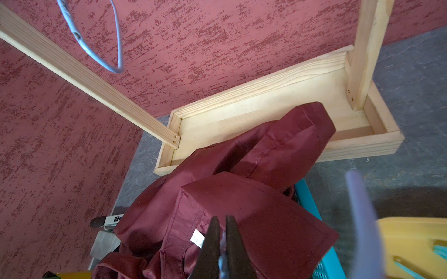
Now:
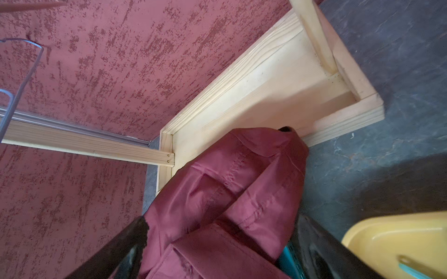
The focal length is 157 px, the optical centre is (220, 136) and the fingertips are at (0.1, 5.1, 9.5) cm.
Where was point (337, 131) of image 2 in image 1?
[358, 153]
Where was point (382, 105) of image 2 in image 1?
[402, 140]
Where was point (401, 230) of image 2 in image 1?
[399, 237]
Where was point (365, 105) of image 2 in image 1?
[390, 137]
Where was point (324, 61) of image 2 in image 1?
[358, 97]
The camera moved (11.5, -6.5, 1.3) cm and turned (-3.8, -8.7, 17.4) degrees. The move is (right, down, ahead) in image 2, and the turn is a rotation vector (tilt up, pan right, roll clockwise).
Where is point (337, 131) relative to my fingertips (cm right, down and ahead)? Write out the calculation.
In image 1: (358, 153)
Lens distortion: small
Corrected for the turn = (358, 153) rotated by (3.8, 8.7, -17.4) degrees = (404, 91)
Disparity in x = 404 − 337 = 67 px
Pixels from centre = 404 − 220 = 184 px
Depth = (focal length × move right − pixels from centre × move ahead) / disparity = (157 × 11.5 − 184 × 1.3) / 67 = (1805.5 − 239.2) / 67 = 1566.3 / 67 = 23.4 cm
Right of the camera = (x − centre x) × depth / focal length = (337 − 220) × 23.4 / 157 = 17.4 cm
Down from the camera = (y − centre y) × depth / focal length = (131 − 136) × 23.4 / 157 = -0.7 cm
From the fingertips = (right, down, depth) − fingertips = (17.4, -0.7, 23.4) − (0.1, 5.1, 9.5) = (17.3, -5.8, 13.9) cm
Between the fingers? no
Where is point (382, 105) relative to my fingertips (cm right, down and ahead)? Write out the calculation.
In image 1: (402, 140)
Lens distortion: small
Corrected for the turn = (402, 140) rotated by (3.8, 8.7, -17.4) degrees = (462, 57)
Disparity in x = 462 − 382 = 80 px
Pixels from centre = 462 − 220 = 242 px
Depth = (focal length × move right − pixels from centre × move ahead) / disparity = (157 × 11.5 − 242 × 1.3) / 80 = (1805.5 − 314.6) / 80 = 1490.9 / 80 = 18.6 cm
Right of the camera ≈ 19.2 cm
Down from the camera ≈ -3.5 cm
From the fingertips = (right, down, depth) − fingertips = (19.2, -3.5, 18.6) − (0.1, 5.1, 9.5) = (19.1, -8.6, 9.1) cm
Between the fingers? no
